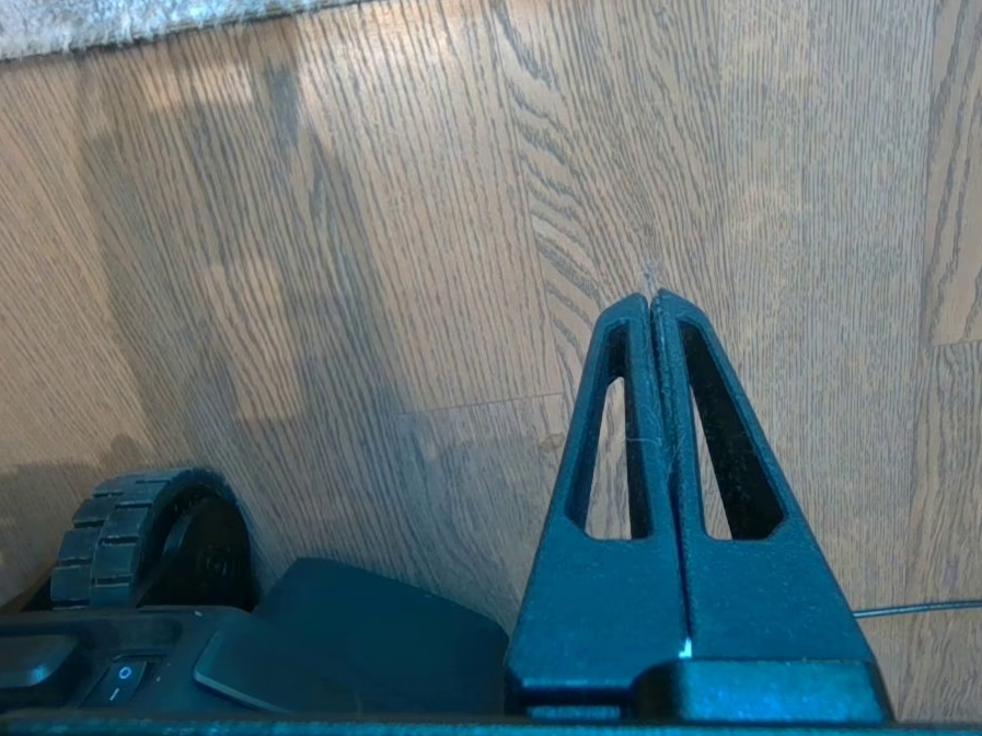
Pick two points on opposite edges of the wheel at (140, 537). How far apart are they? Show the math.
Real size ≈ 12.2 cm
Endpoints: (62, 538), (247, 537)
Apparent size = √((247 − 62)² + (538 − 537)²) = 185 px
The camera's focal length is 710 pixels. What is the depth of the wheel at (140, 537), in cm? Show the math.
Depth = focal length × real size ÷ apparent size = 710 × 12.2 ÷ 185 = 46.8 cm
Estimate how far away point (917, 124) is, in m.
0.424
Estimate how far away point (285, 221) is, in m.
0.457
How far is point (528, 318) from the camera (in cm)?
48.3
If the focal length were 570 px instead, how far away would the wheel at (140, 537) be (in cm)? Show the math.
Depth = focal length × real size ÷ apparent size = 570 × 12.2 ÷ 185 = 37.6 cm
